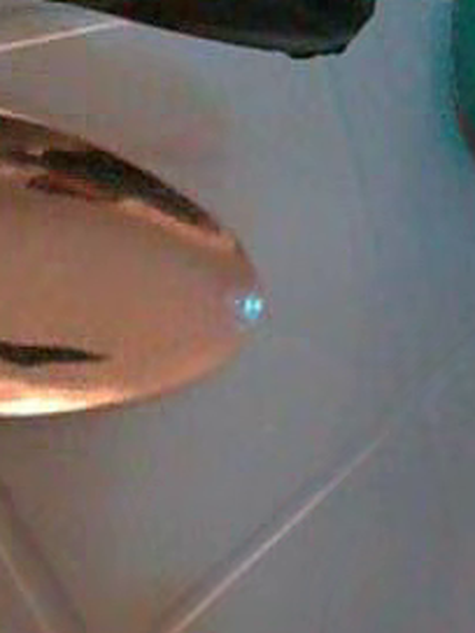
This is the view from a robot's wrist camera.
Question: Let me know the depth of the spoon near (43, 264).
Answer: 12.7 centimeters.

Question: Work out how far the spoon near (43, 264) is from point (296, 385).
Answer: 7.9 centimeters.

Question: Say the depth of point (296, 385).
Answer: 19.3 centimeters.

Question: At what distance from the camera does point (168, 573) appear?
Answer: 17.0 centimeters.

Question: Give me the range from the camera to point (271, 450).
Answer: 18.8 centimeters.

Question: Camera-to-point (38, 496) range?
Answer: 14.6 centimeters.

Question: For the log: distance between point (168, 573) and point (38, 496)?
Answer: 3.5 centimeters.

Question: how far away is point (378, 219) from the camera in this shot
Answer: 21.1 centimeters.

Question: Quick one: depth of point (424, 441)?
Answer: 23.9 centimeters.

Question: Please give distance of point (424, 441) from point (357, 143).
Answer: 8.2 centimeters.

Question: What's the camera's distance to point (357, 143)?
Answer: 20.1 centimeters.

